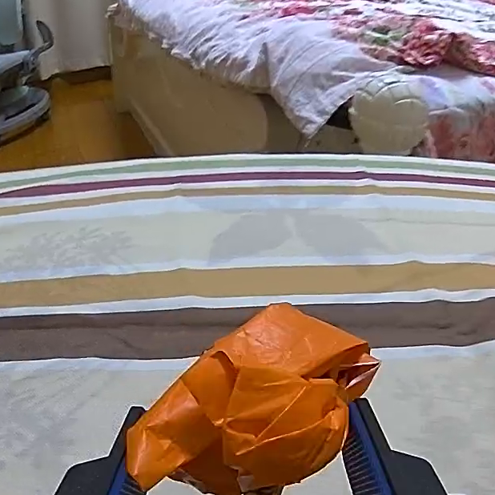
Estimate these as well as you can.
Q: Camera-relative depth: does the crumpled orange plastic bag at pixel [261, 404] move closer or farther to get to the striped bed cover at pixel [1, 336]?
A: farther
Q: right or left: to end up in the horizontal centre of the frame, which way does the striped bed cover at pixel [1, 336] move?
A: right
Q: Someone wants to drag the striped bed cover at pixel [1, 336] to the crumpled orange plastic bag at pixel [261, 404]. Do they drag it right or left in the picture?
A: right
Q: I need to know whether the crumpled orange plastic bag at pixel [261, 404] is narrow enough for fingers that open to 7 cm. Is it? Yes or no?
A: yes
